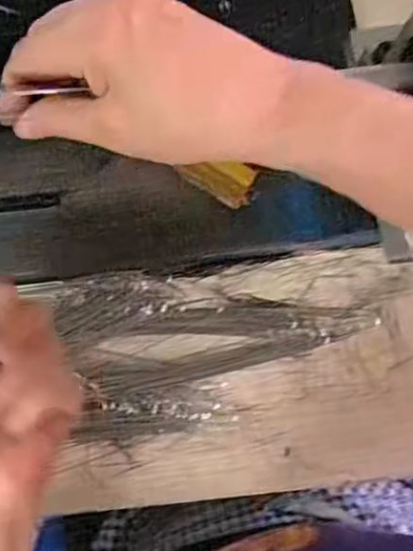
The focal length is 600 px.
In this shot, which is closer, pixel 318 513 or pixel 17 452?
pixel 17 452

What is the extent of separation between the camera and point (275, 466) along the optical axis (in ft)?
1.358

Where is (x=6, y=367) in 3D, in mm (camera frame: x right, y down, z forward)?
(-94, 43, 276)

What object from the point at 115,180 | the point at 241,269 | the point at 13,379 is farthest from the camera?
the point at 241,269

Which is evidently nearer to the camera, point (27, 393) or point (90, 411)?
point (27, 393)

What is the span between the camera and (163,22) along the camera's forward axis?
0.236m

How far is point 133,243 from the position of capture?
0.419 metres

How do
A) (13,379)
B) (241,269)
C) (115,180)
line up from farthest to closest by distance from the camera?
1. (241,269)
2. (115,180)
3. (13,379)

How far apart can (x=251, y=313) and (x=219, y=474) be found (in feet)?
0.368

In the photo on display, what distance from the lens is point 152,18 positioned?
23.3cm

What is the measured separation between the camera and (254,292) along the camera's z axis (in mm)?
437

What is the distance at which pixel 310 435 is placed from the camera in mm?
420

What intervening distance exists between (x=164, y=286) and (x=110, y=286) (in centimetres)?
3.9

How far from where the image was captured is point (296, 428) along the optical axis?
42.0cm

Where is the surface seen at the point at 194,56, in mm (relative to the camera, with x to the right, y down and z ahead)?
(-5, -86, 237)

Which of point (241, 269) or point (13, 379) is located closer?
point (13, 379)

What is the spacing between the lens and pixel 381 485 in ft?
1.455

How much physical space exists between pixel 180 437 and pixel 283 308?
11.6 cm

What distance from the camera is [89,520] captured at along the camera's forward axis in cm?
45.5

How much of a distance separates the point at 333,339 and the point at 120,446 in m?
0.166

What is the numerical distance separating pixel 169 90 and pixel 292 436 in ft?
0.882

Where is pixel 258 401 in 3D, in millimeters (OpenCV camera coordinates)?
(36, 87, 421)

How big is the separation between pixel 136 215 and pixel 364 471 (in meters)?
0.231
